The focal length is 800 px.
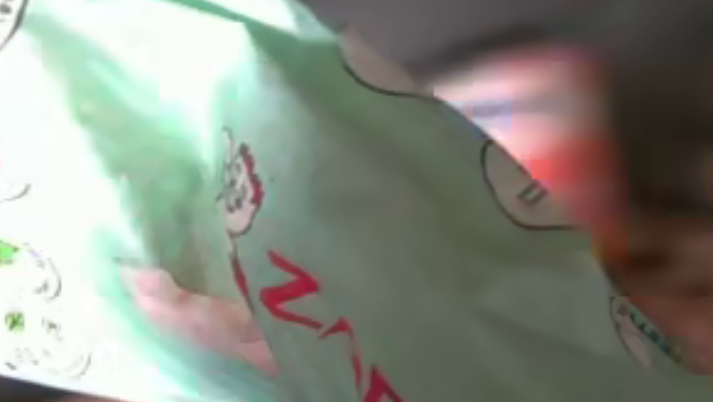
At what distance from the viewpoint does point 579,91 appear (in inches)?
10.00

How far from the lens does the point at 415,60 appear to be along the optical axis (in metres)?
0.25

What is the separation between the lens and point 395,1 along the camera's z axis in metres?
0.24

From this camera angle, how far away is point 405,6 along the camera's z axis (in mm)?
242

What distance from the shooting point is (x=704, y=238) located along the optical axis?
0.26 meters
